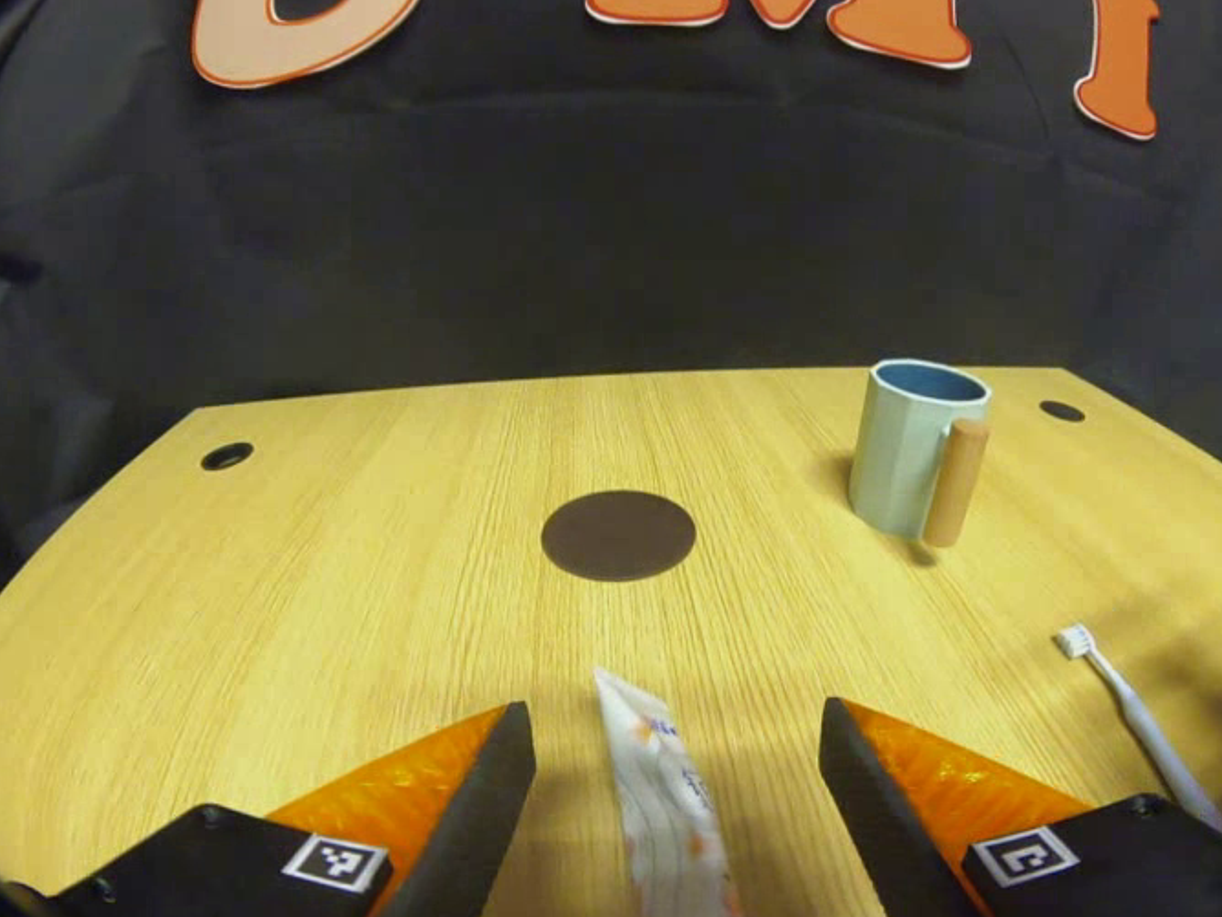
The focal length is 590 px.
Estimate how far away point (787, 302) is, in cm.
58.6
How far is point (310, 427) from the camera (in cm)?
48.5
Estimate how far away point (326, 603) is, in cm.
28.7
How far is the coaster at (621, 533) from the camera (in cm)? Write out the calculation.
True size ≈ 9.6 cm
Edges: (540, 537), (696, 537)
Size in the image = 696 - 540 = 156 px
Depth = focal length · true size / size in the image = 590 · 9.6 / 156 = 36.3 cm
